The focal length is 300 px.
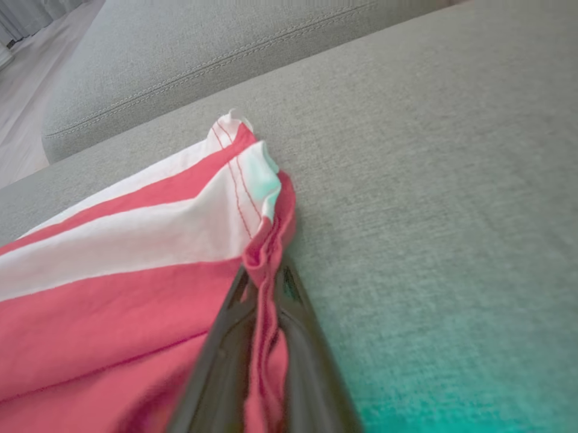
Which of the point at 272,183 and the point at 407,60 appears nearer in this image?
the point at 272,183

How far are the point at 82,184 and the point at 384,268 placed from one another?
192mm

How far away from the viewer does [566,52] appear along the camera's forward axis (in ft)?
0.48

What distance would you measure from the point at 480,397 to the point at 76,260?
13.4 centimetres

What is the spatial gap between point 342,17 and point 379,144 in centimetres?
25.9

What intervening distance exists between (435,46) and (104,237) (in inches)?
7.64

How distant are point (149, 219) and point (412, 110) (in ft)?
0.40

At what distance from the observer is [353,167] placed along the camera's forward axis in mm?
127

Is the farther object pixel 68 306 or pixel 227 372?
pixel 68 306

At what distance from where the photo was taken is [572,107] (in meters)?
0.12

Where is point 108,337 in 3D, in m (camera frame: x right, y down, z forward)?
(-0.059, 0.039, 0.088)

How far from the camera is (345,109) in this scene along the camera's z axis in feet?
0.51

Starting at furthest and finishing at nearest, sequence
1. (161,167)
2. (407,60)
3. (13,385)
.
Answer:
(407,60) → (161,167) → (13,385)

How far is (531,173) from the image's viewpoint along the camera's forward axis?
0.352ft

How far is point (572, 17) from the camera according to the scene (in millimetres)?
166

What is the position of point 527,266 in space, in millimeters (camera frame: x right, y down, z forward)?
(68, 15, 88)

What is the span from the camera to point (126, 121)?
352mm

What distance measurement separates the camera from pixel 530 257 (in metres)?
0.09

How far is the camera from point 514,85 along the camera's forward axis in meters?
0.14

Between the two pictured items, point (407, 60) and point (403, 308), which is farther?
point (407, 60)

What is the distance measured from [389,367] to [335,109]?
0.404 ft

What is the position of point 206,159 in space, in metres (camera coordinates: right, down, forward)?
(-0.039, -0.027, 0.139)

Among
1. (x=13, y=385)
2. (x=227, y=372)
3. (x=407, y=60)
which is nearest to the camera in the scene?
(x=227, y=372)
